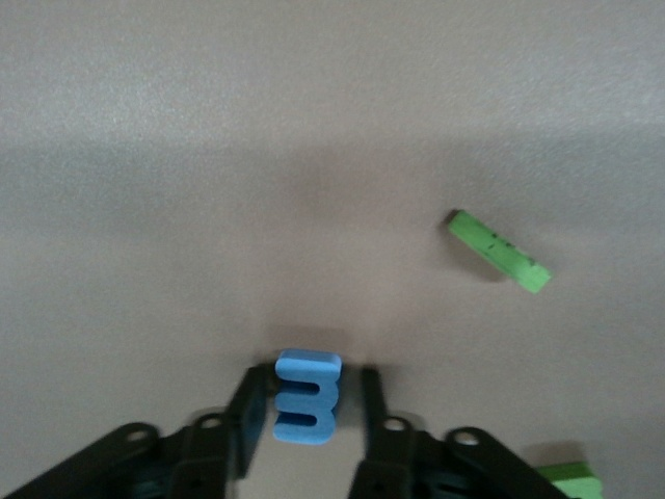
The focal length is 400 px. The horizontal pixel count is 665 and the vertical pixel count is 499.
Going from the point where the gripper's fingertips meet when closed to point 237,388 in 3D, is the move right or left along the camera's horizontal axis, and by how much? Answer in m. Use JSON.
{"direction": "left", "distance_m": 0.025}

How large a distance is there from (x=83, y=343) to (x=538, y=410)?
0.178 meters

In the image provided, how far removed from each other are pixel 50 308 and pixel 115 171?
0.204 feet

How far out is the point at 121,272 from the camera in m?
0.149

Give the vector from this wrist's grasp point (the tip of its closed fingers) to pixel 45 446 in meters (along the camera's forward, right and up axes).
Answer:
(0.007, -0.114, -0.020)

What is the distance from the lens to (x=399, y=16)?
0.398 ft

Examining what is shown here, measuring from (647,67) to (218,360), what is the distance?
0.569 feet

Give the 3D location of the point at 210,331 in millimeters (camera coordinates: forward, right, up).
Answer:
(153, -48, -29)

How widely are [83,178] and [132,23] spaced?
0.054 metres

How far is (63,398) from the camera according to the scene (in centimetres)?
16.4

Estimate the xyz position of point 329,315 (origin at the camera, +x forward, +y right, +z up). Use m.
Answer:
(0.148, -0.002, -0.023)

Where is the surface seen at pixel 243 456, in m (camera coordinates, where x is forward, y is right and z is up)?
(0.127, -0.029, -0.064)

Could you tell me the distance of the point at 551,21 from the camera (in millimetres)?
119

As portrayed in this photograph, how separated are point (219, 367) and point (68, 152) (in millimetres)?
94

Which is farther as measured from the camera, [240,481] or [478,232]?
[240,481]

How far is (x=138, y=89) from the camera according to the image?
13.2 centimetres

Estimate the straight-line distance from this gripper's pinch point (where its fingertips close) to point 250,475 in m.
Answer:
0.040

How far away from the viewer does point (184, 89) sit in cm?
13.1

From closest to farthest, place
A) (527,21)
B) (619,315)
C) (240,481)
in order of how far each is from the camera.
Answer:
1. (527,21)
2. (619,315)
3. (240,481)

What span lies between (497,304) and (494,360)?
0.022m

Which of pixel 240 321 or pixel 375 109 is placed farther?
pixel 240 321

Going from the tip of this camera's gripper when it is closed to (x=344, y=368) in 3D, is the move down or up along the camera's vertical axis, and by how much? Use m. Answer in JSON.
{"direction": "up", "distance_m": 0.019}

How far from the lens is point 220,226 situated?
0.142m

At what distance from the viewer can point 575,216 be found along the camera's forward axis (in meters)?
0.133

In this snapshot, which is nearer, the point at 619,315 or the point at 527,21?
the point at 527,21

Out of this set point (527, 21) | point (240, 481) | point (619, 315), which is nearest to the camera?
point (527, 21)

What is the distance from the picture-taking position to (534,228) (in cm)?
13.5
